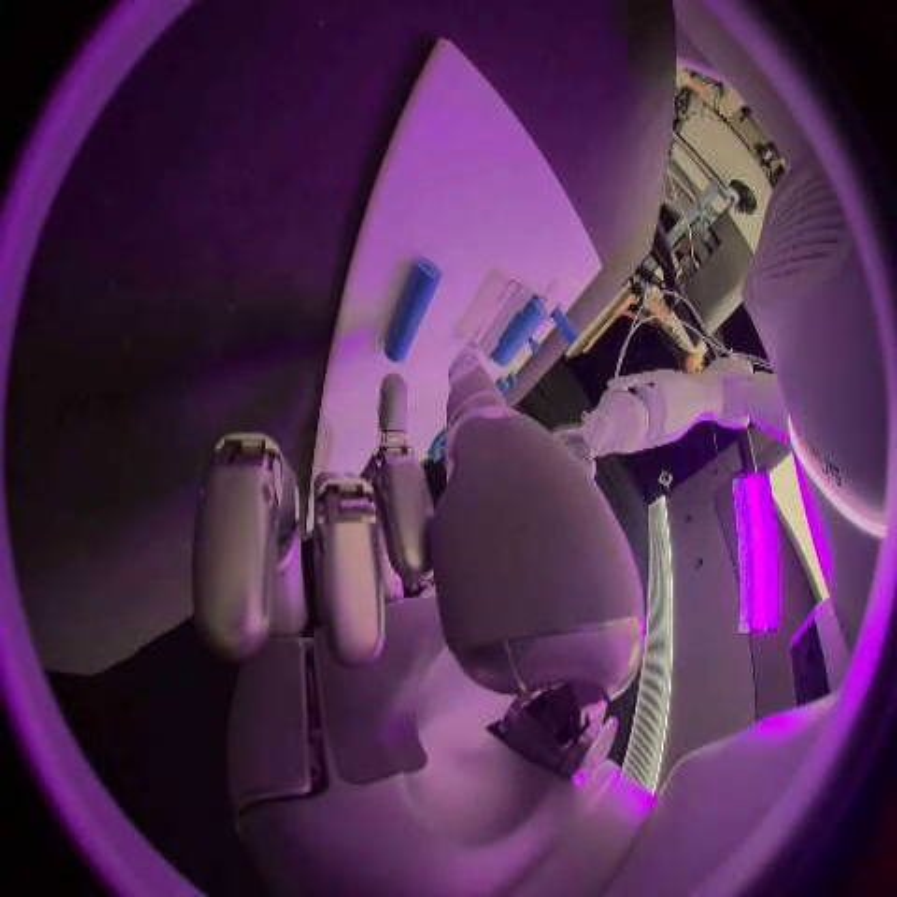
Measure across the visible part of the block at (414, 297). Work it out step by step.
Real size ≈ 4.5 cm
Endpoints: (390, 355), (429, 264)
Apparent size = √((429 − 390)² + (355 − 264)²) = 99 px
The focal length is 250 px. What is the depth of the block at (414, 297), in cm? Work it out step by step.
Distance from the camera = focal length × real size / apparent size = 250 × 4.5 / 99 = 11.4 cm
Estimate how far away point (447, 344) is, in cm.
20.0
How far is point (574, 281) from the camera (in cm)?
27.7
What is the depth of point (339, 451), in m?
0.207
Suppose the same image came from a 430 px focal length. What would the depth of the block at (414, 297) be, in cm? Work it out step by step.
Distance from the camera = focal length × real size / apparent size = 430 × 4.5 / 99 = 19.5 cm
